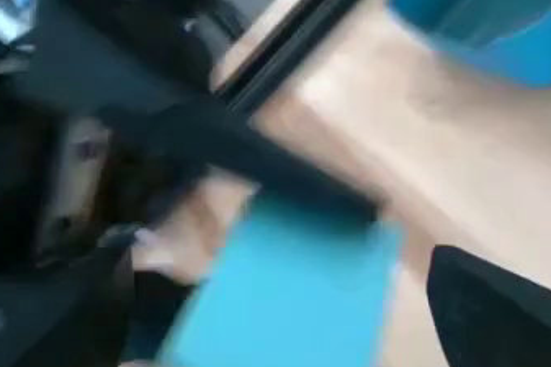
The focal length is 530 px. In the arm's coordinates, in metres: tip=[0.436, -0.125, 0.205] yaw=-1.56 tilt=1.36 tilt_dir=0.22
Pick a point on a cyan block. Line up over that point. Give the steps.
Cyan block: at (283, 313)
Spot straight below the gripper: (285, 270)
Offset right in the picture ≈ 0.005 m
Offset up in the picture ≈ -0.019 m
Picture right, in the arm's axes = (cos(yaw), sin(yaw)) = (cos(-1.56), sin(-1.56)) = (0.011, -1.000)
Picture up, in the arm's axes = (-sin(yaw), cos(yaw)) = (1.000, 0.011)
Move = offset right × picture right + offset up × picture up = 0.005 × (0.011, -1.000) + (-0.019) × (1.000, 0.011) = (-0.019, -0.005) m
New position = tip + move = (0.436, -0.125) + (-0.019, -0.005) = (0.417, -0.130) m
Length of the move = √((-0.019)² + (-0.005)²) = 0.01965 m
Lined up to begin with (within 0.02 m)? 0.01965 < 0.02, so yes
